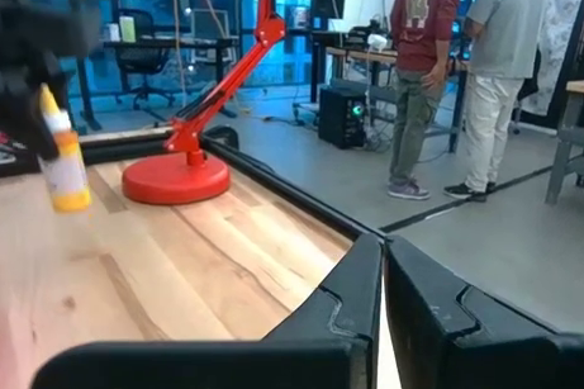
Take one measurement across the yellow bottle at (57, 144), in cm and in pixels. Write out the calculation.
Physical size ≈ 12.3 cm
Edge pixels: (45, 84), (72, 211)
Apparent size = √((72 − 45)² + (211 − 84)²) = 130 px
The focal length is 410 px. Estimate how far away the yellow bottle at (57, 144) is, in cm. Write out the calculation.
Distance from the camera = focal length × physical size ÷ apparent size = 410 × 12.3 ÷ 130 = 38.8 cm
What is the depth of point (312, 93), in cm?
421.8
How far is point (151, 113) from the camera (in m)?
3.61
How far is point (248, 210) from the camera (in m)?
0.55
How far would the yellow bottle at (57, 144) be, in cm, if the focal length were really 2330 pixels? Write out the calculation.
Distance from the camera = focal length × physical size ÷ apparent size = 2330 × 12.3 ÷ 130 = 220.5 cm
